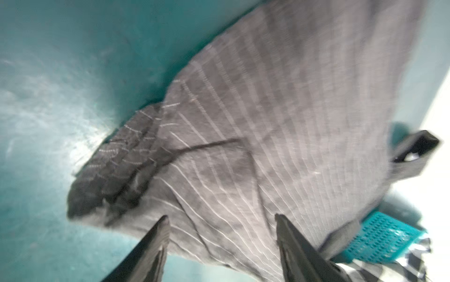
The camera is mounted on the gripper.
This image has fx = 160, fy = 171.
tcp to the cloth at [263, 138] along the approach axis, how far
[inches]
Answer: Roughly 2.4 in.
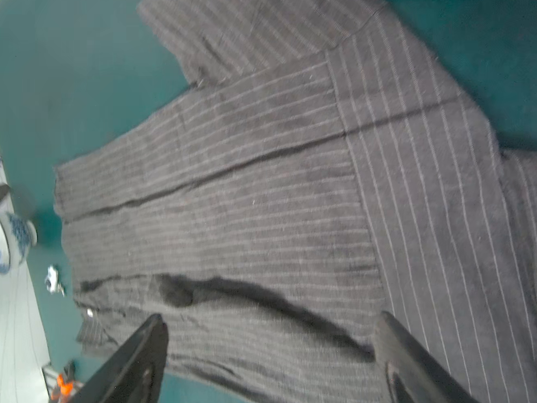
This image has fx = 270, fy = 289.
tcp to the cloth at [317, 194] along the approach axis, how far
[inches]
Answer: Roughly 6.2 in.
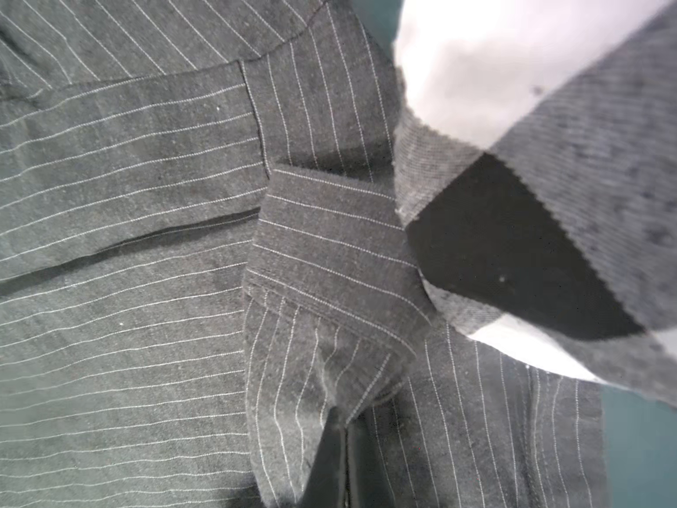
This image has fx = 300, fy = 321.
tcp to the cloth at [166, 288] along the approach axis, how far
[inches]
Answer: Roughly 3.0 in.
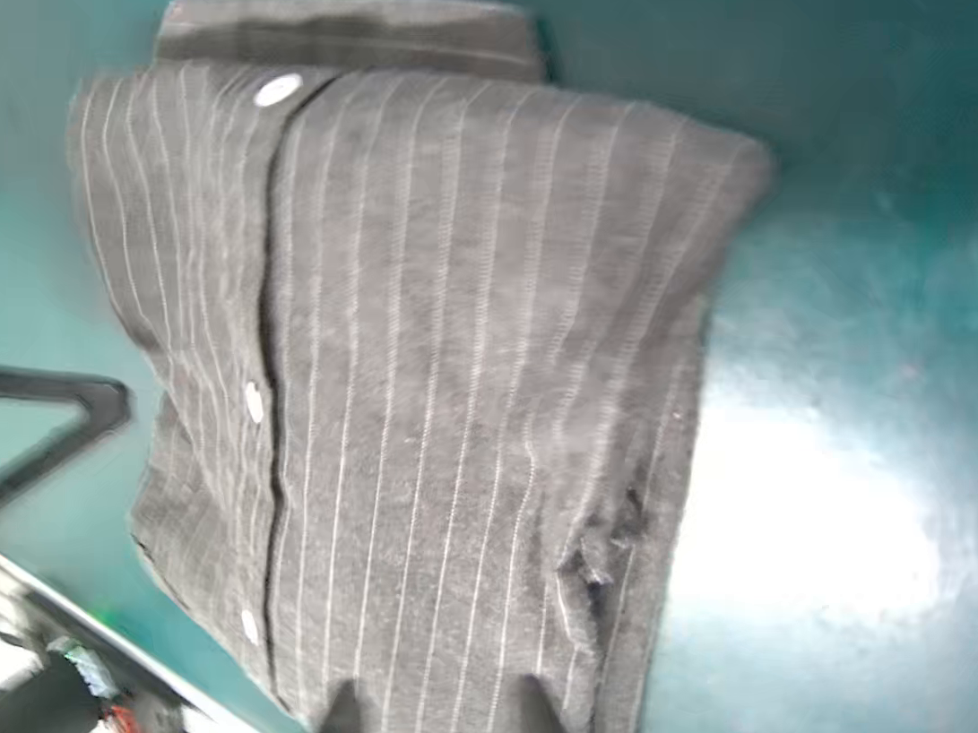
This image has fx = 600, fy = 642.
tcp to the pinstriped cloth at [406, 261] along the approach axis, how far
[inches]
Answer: Roughly 4.0 in.
